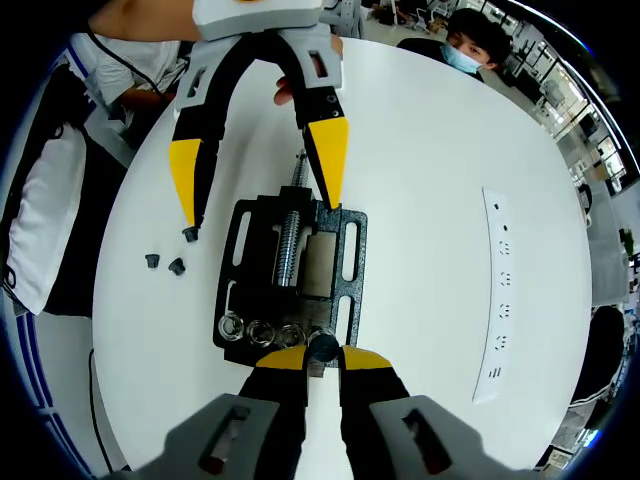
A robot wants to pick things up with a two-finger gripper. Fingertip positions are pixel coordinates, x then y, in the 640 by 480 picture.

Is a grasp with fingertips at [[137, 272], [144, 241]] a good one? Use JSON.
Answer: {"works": false, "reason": "misses"}

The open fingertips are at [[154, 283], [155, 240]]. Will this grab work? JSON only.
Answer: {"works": true}

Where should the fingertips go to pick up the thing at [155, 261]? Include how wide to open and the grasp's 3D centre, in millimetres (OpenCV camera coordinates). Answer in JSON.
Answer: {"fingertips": [[151, 277], [158, 245]], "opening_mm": 40, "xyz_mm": [-200, 17, 191]}

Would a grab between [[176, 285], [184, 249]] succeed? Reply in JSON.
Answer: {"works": true}

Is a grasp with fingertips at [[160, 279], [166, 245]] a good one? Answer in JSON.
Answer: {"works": false, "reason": "misses"}

